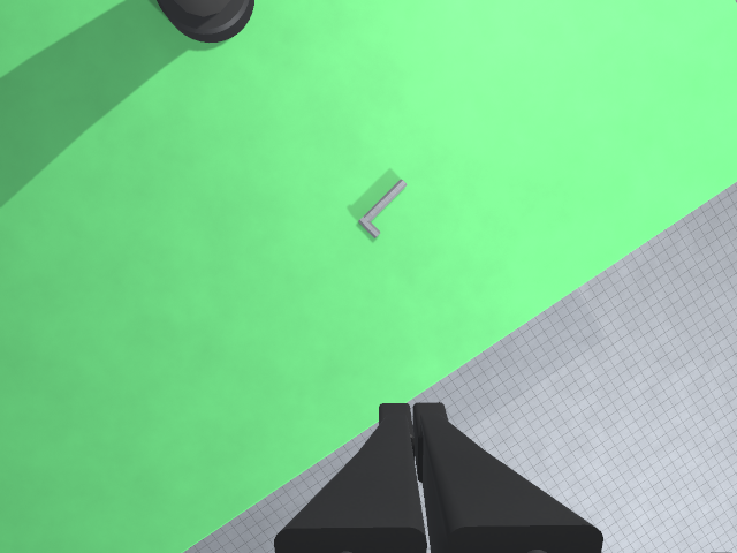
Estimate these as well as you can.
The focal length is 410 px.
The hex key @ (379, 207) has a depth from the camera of 17 inches.
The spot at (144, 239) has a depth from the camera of 16 inches.
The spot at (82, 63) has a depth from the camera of 16 inches.
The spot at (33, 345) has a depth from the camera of 17 inches.
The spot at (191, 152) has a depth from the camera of 16 inches.
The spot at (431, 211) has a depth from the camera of 17 inches.
